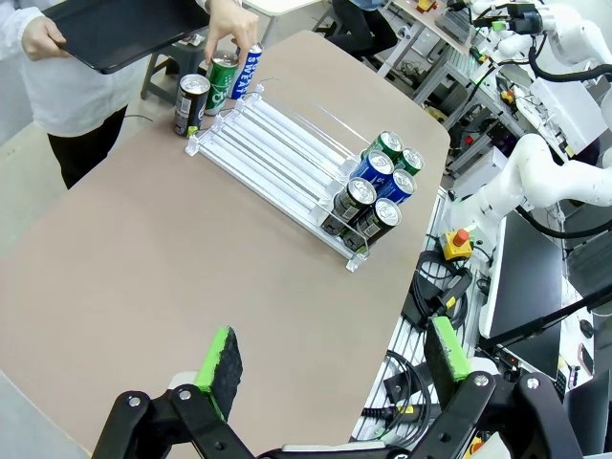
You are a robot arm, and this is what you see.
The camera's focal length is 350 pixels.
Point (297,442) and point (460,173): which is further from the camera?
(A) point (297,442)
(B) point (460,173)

B

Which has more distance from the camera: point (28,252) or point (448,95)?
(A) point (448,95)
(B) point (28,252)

A

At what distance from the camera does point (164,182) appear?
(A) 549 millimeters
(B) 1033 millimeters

A

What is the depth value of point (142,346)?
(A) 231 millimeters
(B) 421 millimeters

B

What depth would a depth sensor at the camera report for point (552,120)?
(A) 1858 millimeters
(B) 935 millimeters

A

